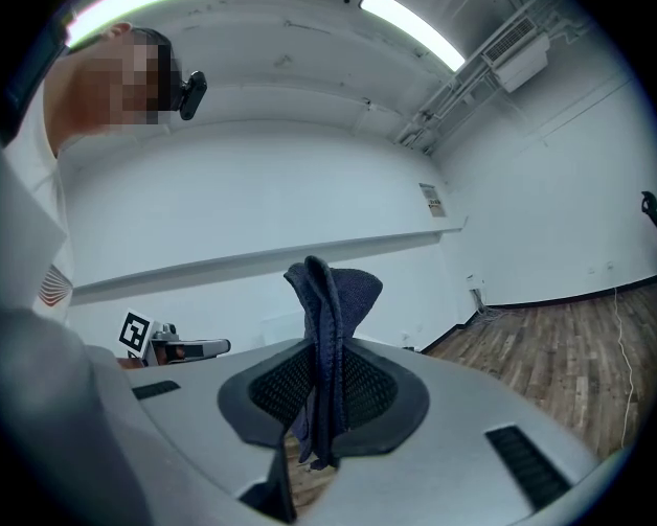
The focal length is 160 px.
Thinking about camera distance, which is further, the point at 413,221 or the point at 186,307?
the point at 413,221

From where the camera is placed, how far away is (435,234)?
6.760ft

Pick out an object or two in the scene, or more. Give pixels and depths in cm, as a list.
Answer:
- cloth (331, 298): 9.3 cm

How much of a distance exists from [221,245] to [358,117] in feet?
7.143

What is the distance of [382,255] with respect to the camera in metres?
1.667

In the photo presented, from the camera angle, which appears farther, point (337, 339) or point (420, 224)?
point (420, 224)

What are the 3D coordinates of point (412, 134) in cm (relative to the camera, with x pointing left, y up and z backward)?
(-133.2, 203.0, -189.9)

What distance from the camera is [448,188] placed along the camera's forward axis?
7.313ft

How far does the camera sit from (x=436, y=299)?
179.7 centimetres

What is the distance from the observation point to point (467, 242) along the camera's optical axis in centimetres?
210.6

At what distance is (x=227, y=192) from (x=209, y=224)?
314 mm

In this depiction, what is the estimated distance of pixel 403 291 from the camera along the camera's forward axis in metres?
1.652

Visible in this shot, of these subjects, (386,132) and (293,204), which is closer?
(293,204)

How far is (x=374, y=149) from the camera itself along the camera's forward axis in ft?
6.016

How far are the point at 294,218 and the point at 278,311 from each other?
78.2cm

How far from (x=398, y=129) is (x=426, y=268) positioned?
6.976ft

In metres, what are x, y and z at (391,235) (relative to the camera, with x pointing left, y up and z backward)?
(-0.667, 0.286, -1.585)

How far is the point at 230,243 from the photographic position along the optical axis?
107.5 centimetres
